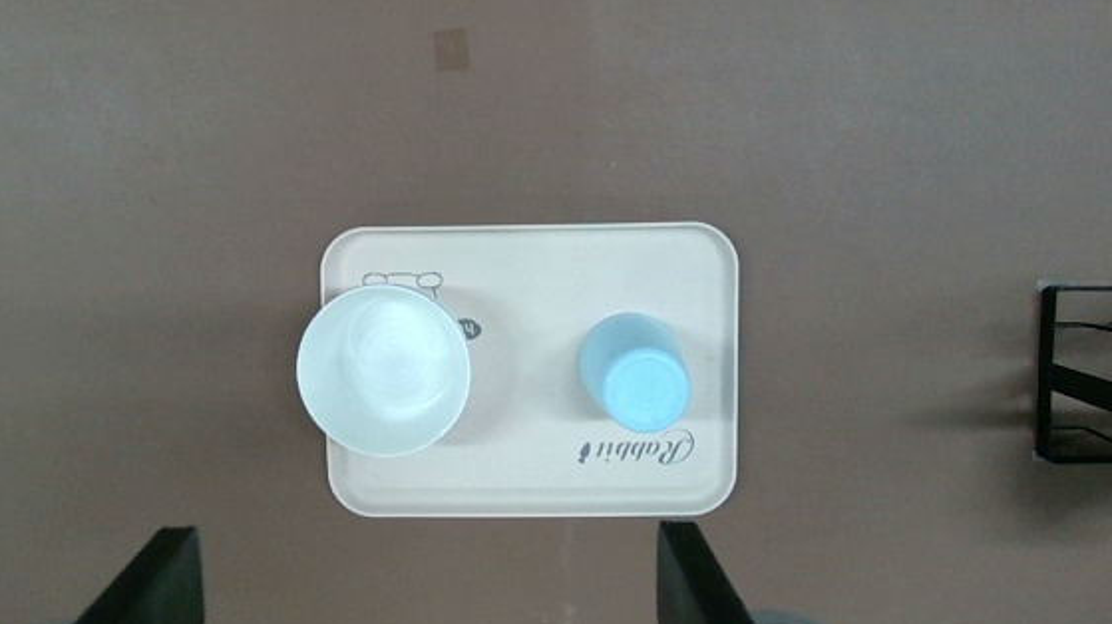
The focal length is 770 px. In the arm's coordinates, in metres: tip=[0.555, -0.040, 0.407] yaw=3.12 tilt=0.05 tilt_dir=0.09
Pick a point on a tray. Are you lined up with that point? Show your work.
Tray: pixel (530, 448)
Going straight down, the gripper lands at: (497, 278)
Error right in the image ≈ 0.023 m
Error up in the image ≈ -0.129 m
Image right, in the arm's axes = (cos(yaw), sin(yaw)) = (cos(3.12), sin(3.12)) = (-1.000, 0.022)
Image up, in the arm's axes = (-sin(yaw), cos(yaw)) = (-0.022, -1.000)
Move = error right · image right + error up · image up = 0.023 · (-1.000, 0.022) + (-0.129) · (-0.022, -1.000) = (-0.020, 0.130) m
Goal = tip + move = (0.555, -0.040) + (-0.020, 0.130) = (0.535, 0.090) m
Length of the move = √((-0.020)² + 0.130²) = 0.132 m
Lined up (within 0.02 m)? 0.132 ≥ 0.02, so no
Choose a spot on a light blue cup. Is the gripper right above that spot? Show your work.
Light blue cup: pixel (631, 368)
Going straight down, the gripper lands at: (497, 278)
Error right in the image ≈ 0.085 m
Error up in the image ≈ -0.042 m
Image right, in the arm's axes = (cos(yaw), sin(yaw)) = (cos(3.12), sin(3.12)) = (-1.000, 0.022)
Image up, in the arm's axes = (-sin(yaw), cos(yaw)) = (-0.022, -1.000)
Move = error right · image right + error up · image up = 0.085 · (-1.000, 0.022) + (-0.042) · (-0.022, -1.000) = (-0.084, 0.044) m
Goal = tip + move = (0.555, -0.040) + (-0.084, 0.044) = (0.471, 0.004) m
Length of the move = √((-0.084)² + 0.044²) = 0.095 m
Lined up (within 0.02 m)? 0.095 ≥ 0.02, so no
